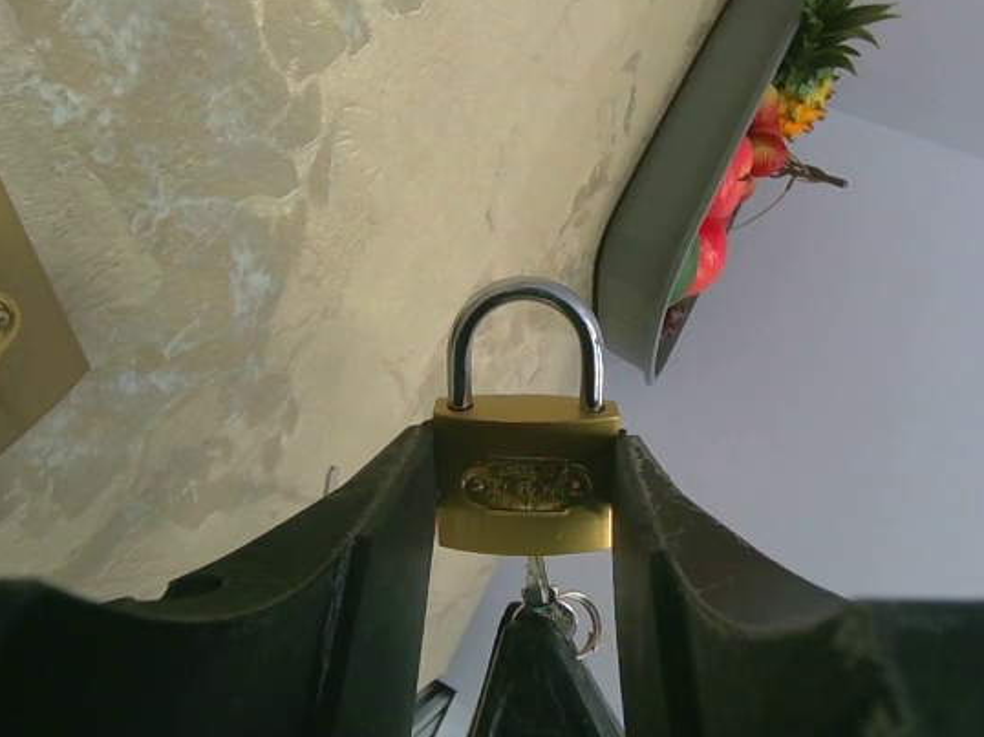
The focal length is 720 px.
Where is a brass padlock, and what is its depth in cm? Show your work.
Location: (524, 459)
Endpoints: (434, 416), (619, 416)
Size in pixels = 619 − 434 = 185 px
Physical size ≈ 3.6 cm
Depth = focal length × physical size ÷ size in pixels = 720 × 3.6 ÷ 185 = 14.0 cm
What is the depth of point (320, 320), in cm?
22.2
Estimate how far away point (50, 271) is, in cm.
13.1
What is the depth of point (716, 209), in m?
0.54
